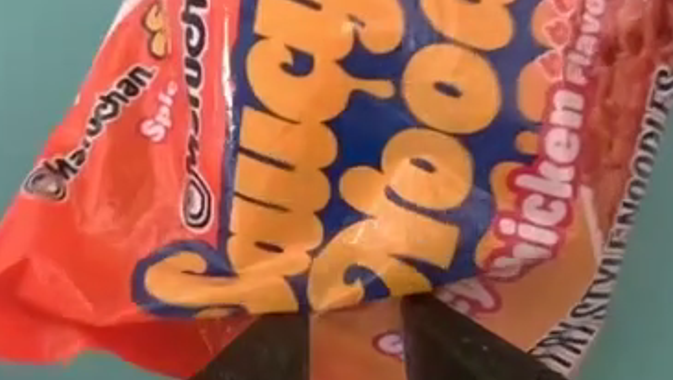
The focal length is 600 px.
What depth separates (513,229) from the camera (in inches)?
3.64

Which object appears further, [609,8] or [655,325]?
[655,325]

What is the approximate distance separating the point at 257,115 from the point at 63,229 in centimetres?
3.7

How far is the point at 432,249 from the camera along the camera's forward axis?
0.091m

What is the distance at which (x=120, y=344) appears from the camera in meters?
0.097

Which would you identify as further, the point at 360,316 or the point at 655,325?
the point at 655,325

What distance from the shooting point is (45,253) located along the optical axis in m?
0.093

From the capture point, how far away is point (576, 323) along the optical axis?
104 mm

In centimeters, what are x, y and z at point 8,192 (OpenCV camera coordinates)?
(-7.6, 0.1, 13.4)

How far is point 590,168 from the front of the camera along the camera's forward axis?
0.095 meters

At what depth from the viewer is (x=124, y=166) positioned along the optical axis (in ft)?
0.314

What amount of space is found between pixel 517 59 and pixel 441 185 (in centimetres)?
2.1

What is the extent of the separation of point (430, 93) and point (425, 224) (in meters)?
0.019

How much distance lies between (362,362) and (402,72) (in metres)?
0.049

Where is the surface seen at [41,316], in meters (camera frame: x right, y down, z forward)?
(-0.048, 0.021, 0.094)

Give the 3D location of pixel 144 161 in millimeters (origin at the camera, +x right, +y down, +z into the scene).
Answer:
(-31, -5, 96)

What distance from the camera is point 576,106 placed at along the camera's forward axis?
0.092 metres

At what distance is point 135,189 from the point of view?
9.5cm

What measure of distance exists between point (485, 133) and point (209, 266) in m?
0.046

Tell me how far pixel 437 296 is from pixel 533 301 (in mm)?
16
